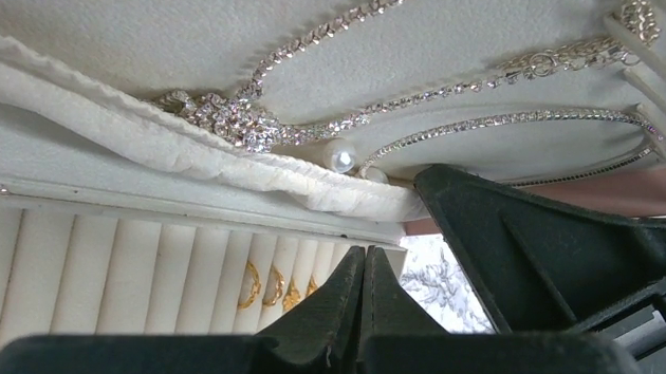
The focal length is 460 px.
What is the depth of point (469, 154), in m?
0.18
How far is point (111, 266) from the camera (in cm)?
15.1
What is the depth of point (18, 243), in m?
0.13
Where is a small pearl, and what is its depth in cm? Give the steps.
Pixel: (339, 153)
Endpoints: (339, 138), (339, 172)
Size in the image = 172 - 138 = 34 px
Real size ≈ 1.2 cm
Depth = focal length · real size / size in the image = 460 · 1.2 / 34 = 16.2 cm
